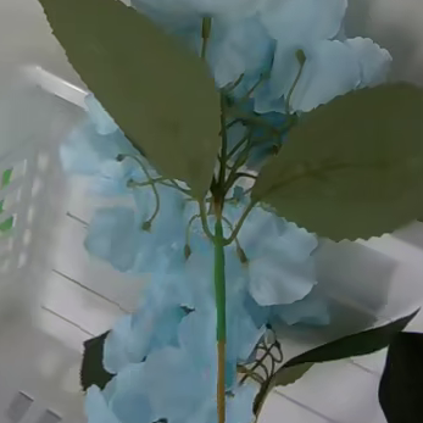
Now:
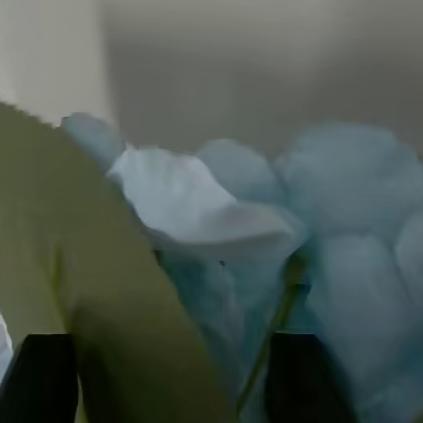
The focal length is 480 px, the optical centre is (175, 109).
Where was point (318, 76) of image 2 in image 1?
out of view
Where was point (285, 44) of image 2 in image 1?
out of view
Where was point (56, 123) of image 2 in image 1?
out of view
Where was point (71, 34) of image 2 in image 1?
out of view
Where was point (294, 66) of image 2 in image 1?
out of view
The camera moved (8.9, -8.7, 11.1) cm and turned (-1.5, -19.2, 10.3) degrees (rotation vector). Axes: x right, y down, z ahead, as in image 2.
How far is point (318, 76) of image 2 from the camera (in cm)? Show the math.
In image 1: out of view, so can't triangulate
Depth by eye: about 10.2 cm
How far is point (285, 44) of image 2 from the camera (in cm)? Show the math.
In image 1: out of view, so can't triangulate
Depth by eye: about 10.2 cm
